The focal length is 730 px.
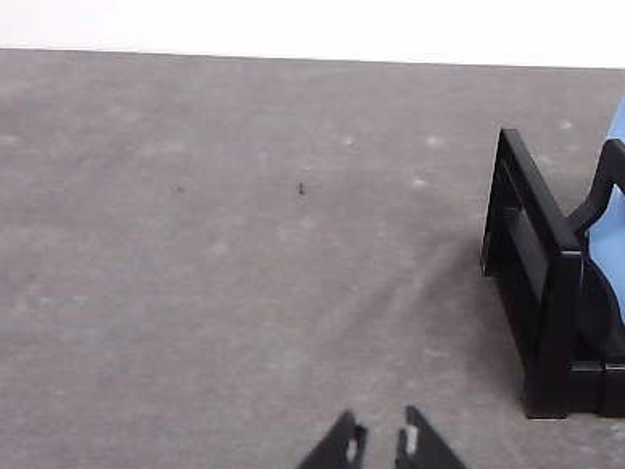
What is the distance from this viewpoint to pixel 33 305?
0.367m

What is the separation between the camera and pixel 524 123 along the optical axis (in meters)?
0.585

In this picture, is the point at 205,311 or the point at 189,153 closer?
the point at 205,311

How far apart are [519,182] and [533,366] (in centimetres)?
8.4

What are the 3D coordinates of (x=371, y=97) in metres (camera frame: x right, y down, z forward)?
(0.051, -0.119, 0.635)

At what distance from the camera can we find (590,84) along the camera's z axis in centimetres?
67.3

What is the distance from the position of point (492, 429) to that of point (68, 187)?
1.036ft

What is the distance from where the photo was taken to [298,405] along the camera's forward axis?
30.1 centimetres

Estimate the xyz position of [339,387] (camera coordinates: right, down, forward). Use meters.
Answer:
(0.011, 0.065, 0.310)

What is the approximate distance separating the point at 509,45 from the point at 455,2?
7.1 cm

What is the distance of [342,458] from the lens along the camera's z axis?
10.5cm

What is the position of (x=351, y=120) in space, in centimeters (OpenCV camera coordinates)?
(3.2, -9.1, 58.6)

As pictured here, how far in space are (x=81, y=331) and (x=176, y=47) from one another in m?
0.461

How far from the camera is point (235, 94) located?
64.1cm

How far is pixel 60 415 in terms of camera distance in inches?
11.83

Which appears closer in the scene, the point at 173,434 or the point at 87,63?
the point at 173,434

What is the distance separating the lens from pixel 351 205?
0.458 metres

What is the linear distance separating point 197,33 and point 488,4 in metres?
0.285

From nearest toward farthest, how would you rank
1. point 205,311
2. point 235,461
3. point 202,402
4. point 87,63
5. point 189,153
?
1. point 235,461
2. point 202,402
3. point 205,311
4. point 189,153
5. point 87,63

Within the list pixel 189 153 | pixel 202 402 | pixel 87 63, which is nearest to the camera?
pixel 202 402

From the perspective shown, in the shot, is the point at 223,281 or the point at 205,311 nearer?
the point at 205,311

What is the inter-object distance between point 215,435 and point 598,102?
19.11 inches

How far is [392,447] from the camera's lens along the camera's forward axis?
280 mm
